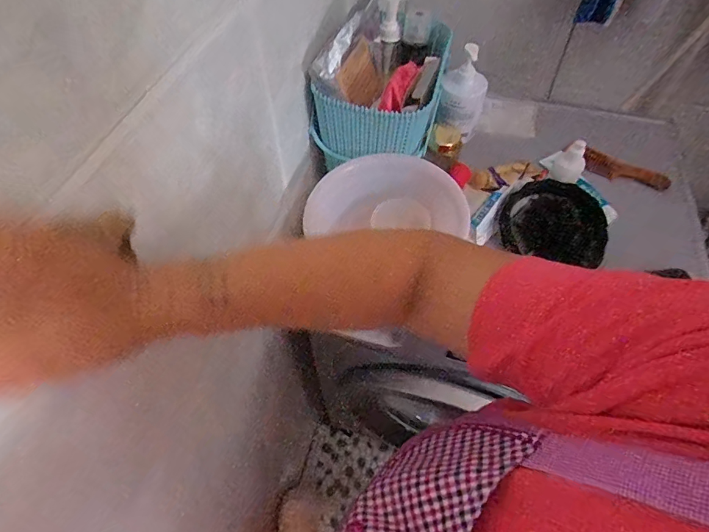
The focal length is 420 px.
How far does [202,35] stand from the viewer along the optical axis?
0.354m

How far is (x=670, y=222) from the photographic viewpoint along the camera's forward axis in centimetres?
74.3

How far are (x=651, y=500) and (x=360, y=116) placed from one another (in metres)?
0.528

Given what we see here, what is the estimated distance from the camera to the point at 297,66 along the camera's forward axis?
0.567 metres

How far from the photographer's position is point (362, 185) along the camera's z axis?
61.9 cm

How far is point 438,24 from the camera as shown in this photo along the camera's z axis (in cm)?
66.1

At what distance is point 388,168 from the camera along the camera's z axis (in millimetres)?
611

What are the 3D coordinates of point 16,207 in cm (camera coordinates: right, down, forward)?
(-18.0, -3.1, 22.6)

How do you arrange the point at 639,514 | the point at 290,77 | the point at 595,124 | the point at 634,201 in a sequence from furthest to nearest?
1. the point at 595,124
2. the point at 634,201
3. the point at 290,77
4. the point at 639,514

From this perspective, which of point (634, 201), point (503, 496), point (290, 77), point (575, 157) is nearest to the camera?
point (503, 496)

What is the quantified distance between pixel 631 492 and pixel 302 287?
13.78 inches

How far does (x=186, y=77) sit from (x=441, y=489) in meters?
0.355

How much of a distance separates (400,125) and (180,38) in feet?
1.065

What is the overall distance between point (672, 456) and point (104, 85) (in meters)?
0.376

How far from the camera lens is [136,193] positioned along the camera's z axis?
1.049 ft

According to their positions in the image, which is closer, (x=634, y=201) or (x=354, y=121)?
(x=354, y=121)

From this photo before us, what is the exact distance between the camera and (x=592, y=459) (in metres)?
0.206

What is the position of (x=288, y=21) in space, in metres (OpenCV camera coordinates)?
(-0.080, -0.300, 0.519)

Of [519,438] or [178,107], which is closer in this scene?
[519,438]

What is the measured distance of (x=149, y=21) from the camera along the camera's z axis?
0.299 meters

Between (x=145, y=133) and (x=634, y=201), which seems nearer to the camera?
(x=145, y=133)

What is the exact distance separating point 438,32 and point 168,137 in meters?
0.501

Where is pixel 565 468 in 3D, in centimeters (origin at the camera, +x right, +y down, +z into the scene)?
(10.6, 10.1, 21.3)
